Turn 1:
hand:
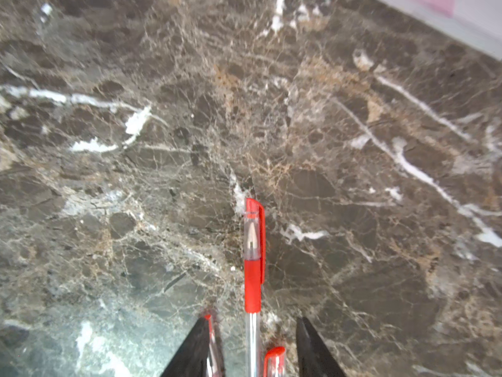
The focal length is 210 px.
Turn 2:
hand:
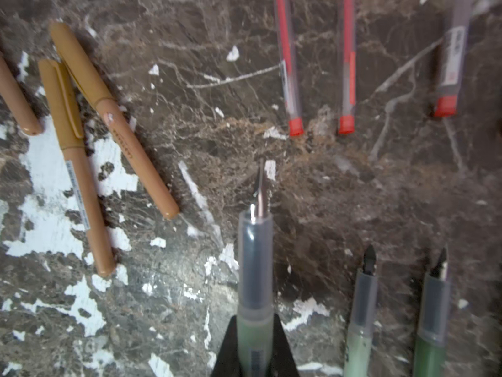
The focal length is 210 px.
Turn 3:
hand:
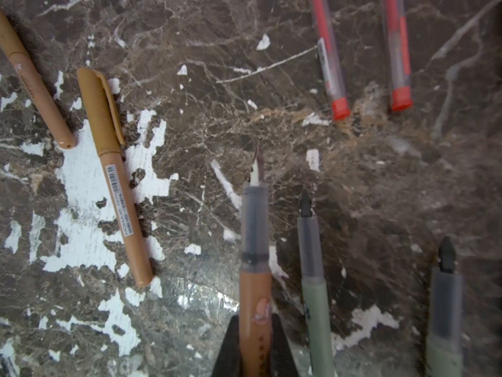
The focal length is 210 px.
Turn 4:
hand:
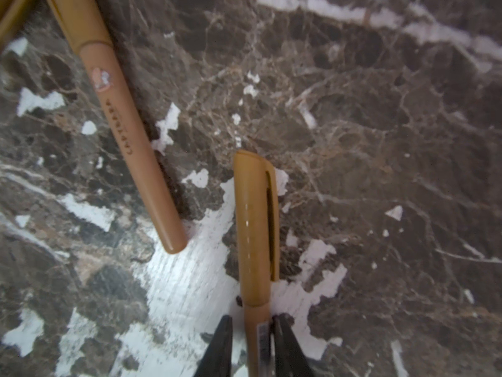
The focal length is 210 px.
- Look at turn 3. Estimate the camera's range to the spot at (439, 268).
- Looking through the camera, the spot at (439, 268) is about 93 millimeters away.
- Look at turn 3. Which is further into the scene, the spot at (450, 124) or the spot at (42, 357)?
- When the spot at (450, 124) and the spot at (42, 357) are compared by camera distance, the farther is the spot at (42, 357).
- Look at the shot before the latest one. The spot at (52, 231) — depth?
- The depth of the spot at (52, 231) is 158 millimeters.
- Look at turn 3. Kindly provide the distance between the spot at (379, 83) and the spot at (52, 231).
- The spot at (379, 83) and the spot at (52, 231) sit about 234 millimeters from each other.
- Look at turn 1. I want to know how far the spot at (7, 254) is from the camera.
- Looking through the camera, the spot at (7, 254) is about 133 millimeters away.
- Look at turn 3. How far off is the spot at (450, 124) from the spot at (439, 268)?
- The spot at (450, 124) lies at a distance from the spot at (439, 268) of about 62 millimeters.
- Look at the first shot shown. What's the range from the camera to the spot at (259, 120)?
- The spot at (259, 120) is at a depth of 148 millimeters.
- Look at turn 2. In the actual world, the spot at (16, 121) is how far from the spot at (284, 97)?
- The distance separating the spot at (16, 121) and the spot at (284, 97) is roughly 196 millimeters.
